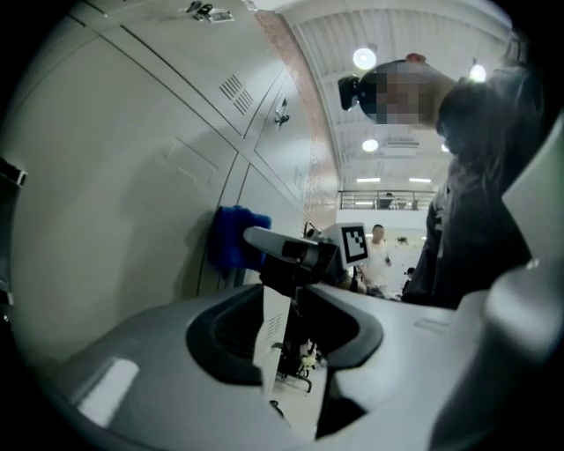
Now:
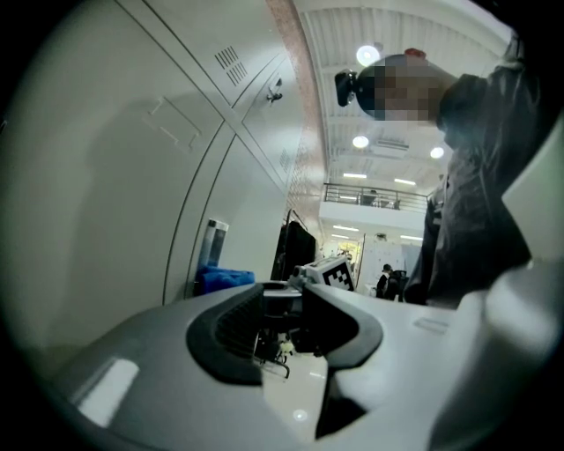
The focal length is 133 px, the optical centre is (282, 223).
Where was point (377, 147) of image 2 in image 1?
[387, 148]
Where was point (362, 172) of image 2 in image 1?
[376, 175]
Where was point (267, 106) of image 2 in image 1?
[276, 129]
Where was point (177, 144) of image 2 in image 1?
[199, 181]
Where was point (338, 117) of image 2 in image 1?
[345, 124]
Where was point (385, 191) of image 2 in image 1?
[401, 192]
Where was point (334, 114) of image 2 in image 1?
[340, 121]
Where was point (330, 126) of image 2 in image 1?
[338, 133]
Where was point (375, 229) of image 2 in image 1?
[395, 233]
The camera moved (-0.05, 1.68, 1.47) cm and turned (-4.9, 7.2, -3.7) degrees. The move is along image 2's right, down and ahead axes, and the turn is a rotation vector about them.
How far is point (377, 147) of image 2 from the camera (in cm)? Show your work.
Same point in image 1: (387, 148)
Lens distortion: too large to triangulate
Estimated depth ≈ 355.6 cm
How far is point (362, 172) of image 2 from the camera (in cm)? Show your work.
Same point in image 1: (376, 175)
Lens distortion: too large to triangulate
Estimated depth ≈ 453.5 cm
